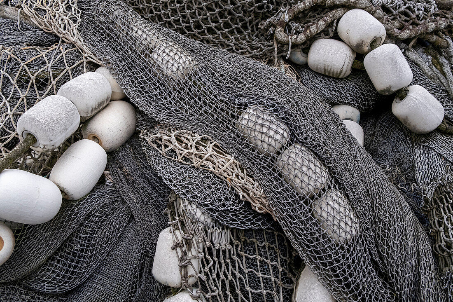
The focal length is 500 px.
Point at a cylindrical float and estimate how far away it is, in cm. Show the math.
Pixel: (50, 122)
Opposite edges: (19, 134), (77, 111)
Size in the image = sqrt((77 - 19)**2 + (134 - 111)**2) = 62 px
Actual size ~ 14.0 cm
Depth = focal length * actual size / size in the image = 500 * 14.0 / 62 = 112.9 cm
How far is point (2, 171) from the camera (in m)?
1.04
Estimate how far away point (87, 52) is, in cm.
131.2
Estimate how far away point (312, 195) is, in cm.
114.1
